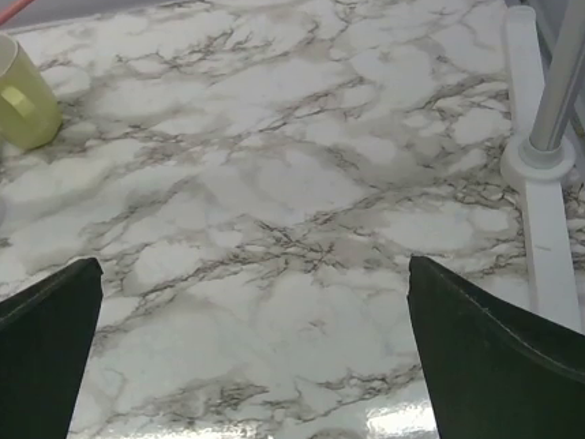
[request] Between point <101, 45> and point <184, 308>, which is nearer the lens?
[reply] Point <184, 308>
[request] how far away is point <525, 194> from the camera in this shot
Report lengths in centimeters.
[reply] 46.4 cm
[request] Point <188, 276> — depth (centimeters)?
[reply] 49.4 cm
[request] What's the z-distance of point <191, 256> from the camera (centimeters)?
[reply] 50.3 cm
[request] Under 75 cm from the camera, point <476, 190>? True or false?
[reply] True
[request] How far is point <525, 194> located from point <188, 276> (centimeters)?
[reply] 30.6 cm
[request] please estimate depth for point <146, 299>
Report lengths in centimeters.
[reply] 48.9 cm
